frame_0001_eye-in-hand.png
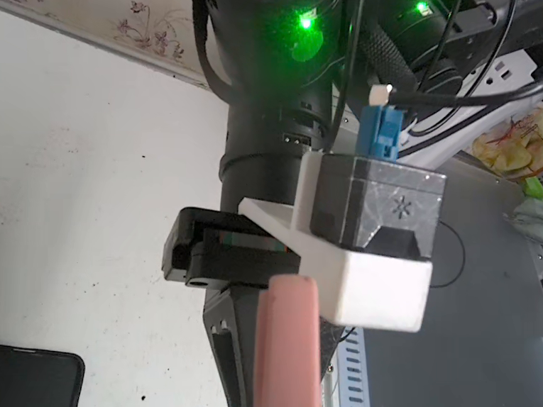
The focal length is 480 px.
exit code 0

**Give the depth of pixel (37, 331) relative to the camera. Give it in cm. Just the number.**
44.7

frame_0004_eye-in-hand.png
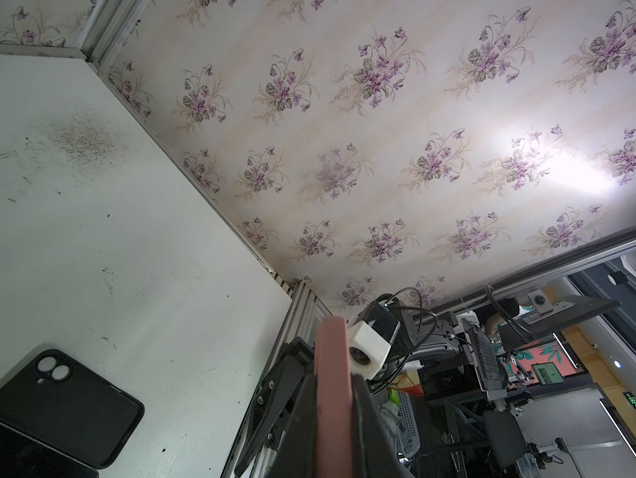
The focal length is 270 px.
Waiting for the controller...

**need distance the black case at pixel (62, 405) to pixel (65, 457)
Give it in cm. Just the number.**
5.4

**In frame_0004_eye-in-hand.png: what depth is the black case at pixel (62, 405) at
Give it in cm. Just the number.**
35.6

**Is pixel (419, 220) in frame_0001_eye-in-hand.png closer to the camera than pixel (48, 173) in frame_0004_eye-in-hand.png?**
Yes.

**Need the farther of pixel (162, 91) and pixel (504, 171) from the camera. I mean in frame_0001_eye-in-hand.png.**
pixel (504, 171)

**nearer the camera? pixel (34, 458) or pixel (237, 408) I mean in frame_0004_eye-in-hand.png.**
pixel (34, 458)

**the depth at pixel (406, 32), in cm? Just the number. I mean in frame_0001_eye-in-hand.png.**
25.3

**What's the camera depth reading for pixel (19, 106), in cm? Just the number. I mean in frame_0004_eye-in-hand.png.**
46.6

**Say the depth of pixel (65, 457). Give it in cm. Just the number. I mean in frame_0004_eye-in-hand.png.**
33.7

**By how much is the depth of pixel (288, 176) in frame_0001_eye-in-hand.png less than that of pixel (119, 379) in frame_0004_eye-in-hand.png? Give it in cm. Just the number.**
18.0

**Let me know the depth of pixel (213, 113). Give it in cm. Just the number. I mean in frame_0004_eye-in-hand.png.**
68.0

